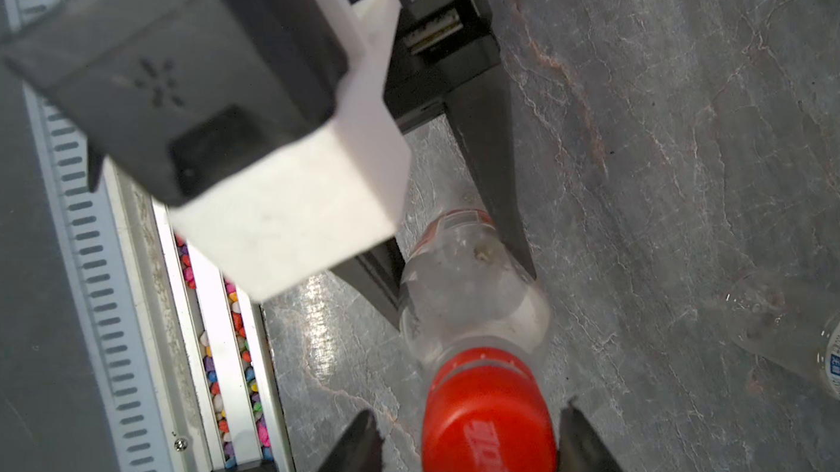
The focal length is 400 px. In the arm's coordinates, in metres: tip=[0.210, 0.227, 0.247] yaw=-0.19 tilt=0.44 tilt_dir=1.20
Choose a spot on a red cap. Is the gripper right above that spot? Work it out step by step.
Red cap: at (489, 436)
Going straight down, the gripper lands at: (468, 436)
Gap right in the picture ≈ 0.004 m
Gap up in the picture ≈ 0.008 m
Picture right, in the arm's axes = (cos(yaw), sin(yaw)) = (cos(-0.19), sin(-0.19)) = (0.982, -0.189)
Picture up, in the arm's axes = (-sin(yaw), cos(yaw)) = (0.189, 0.982)
Move = gap right × picture right + gap up × picture up = 0.004 × (0.982, -0.189) + 0.008 × (0.189, 0.982) = (0.005, 0.007) m
New position = tip + move = (0.210, 0.227) + (0.005, 0.007) = (0.215, 0.234) m
Distance to move = √(0.005² + 0.007²) = 0.009 m
Lined up (within 0.02 m)? 0.009 < 0.02, so yes
